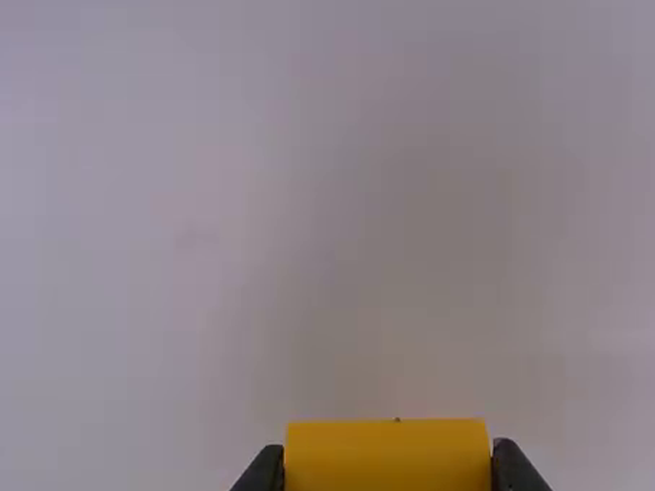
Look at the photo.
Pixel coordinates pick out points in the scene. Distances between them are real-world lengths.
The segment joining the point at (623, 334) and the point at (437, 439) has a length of 0.071 m.
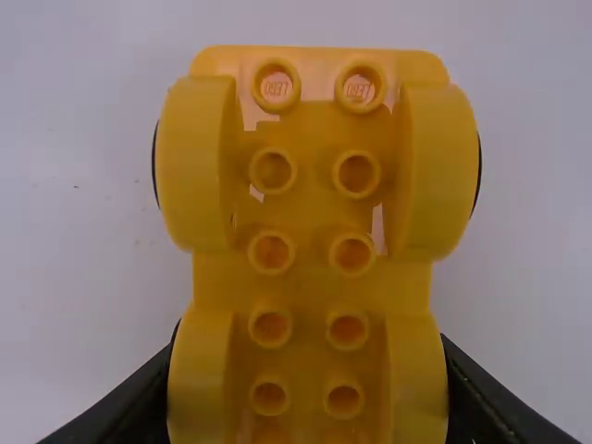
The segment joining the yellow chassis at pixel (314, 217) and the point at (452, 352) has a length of 0.040 m.
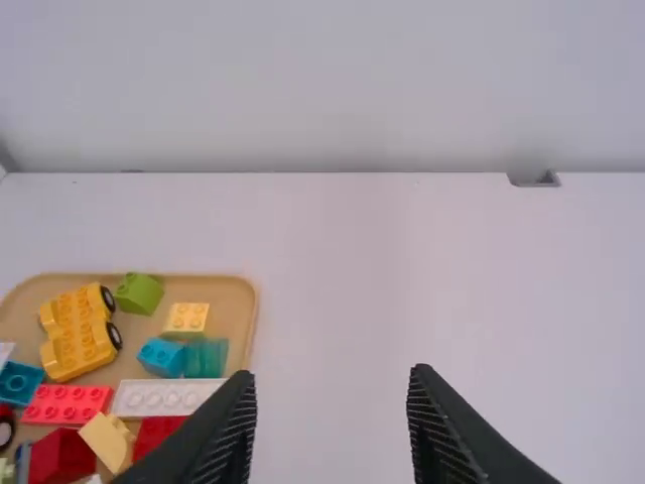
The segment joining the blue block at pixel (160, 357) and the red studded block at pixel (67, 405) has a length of 0.083 m.
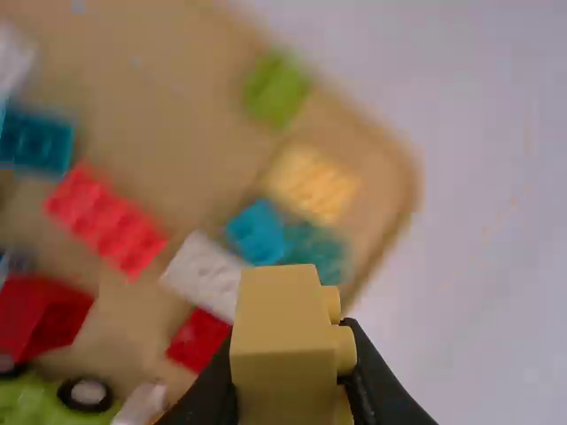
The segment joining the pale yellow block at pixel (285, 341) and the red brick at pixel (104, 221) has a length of 0.154 m.
